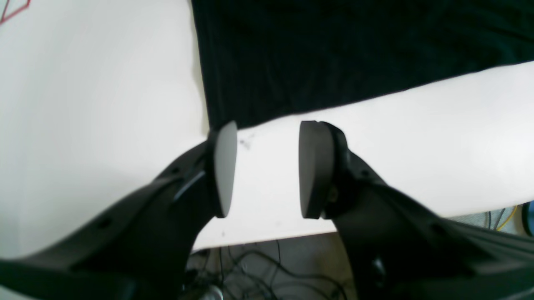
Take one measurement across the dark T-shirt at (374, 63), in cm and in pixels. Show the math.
Physical span ≈ 30.1 cm
Opposite edges: (201, 63), (515, 63)
Span in the image = 515 - 201 = 314 px
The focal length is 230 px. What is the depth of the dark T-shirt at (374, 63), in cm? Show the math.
Distance = focal length * physical span / span in the image = 230 * 30.1 / 314 = 22.0 cm
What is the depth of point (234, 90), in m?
0.231
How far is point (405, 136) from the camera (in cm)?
20.5
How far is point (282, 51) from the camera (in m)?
0.229
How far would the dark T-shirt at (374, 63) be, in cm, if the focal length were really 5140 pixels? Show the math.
Distance = focal length * physical span / span in the image = 5140 * 30.1 / 314 = 492.7 cm
